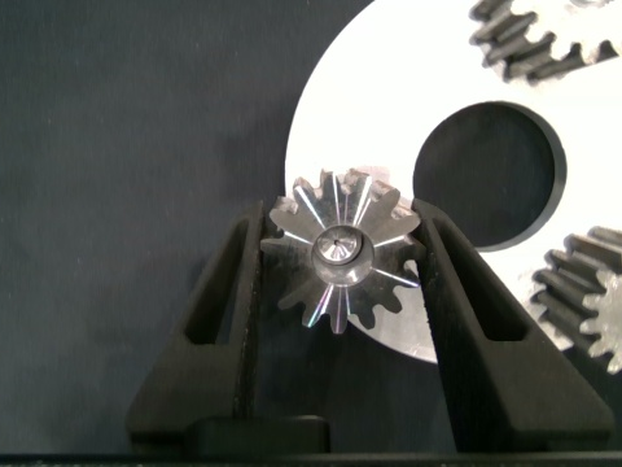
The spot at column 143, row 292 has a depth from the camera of 6.5 inches.
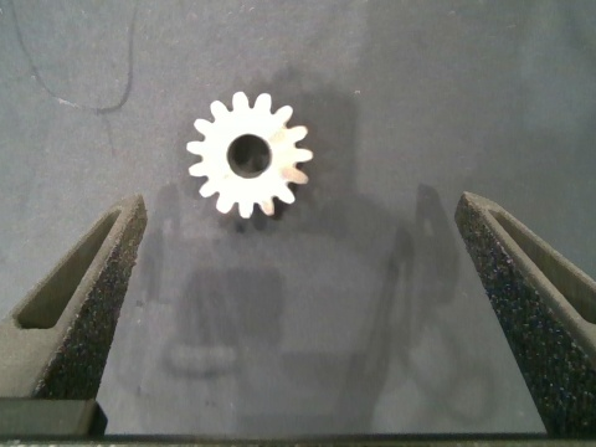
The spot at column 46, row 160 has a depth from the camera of 6.2 inches.
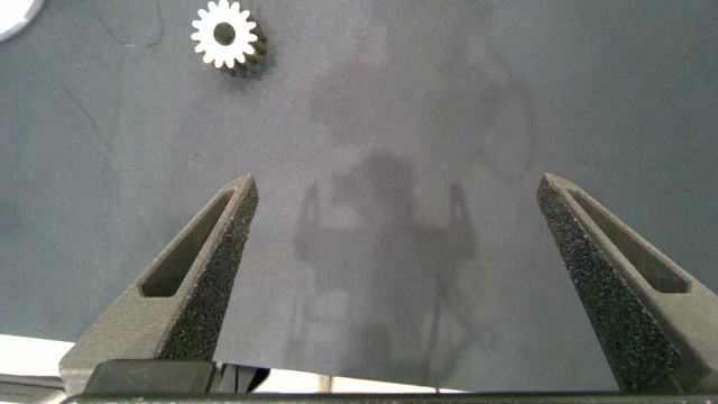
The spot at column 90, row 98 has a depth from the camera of 10.3 inches.
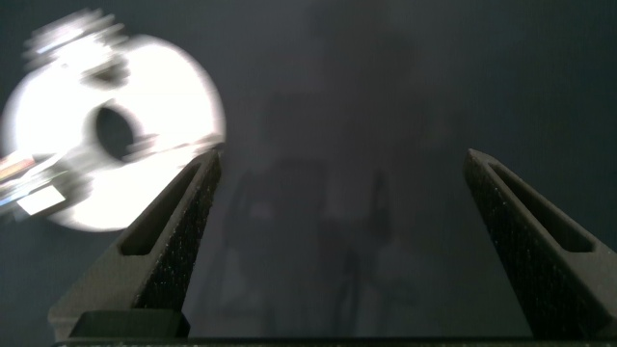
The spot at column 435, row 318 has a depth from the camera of 10.2 inches.
